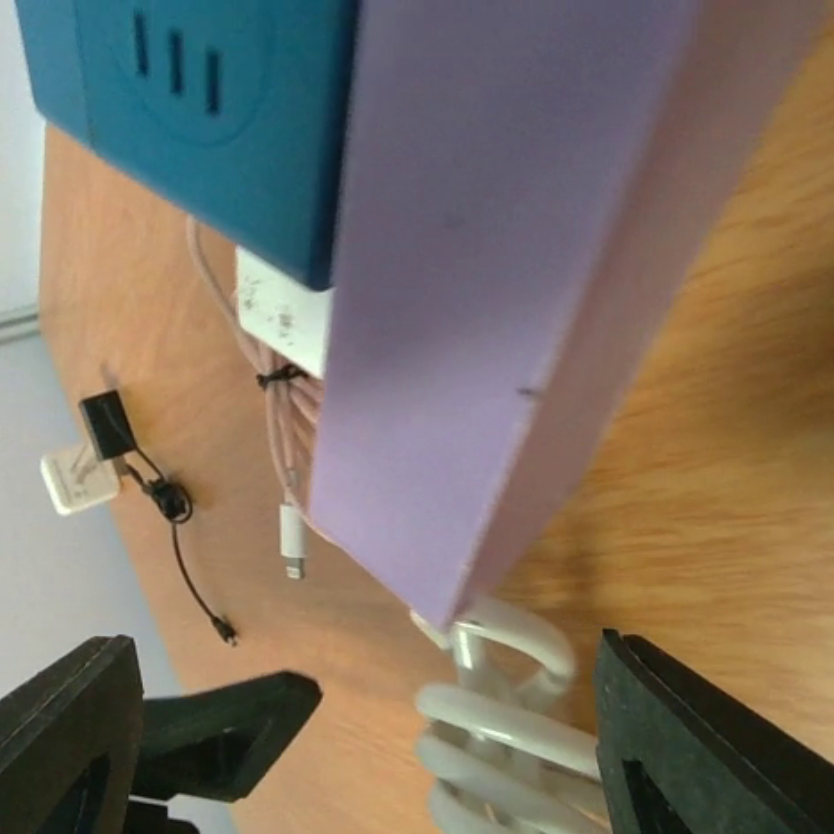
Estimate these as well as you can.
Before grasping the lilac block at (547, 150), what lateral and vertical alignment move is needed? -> 0.7 inches right / 2.6 inches up.
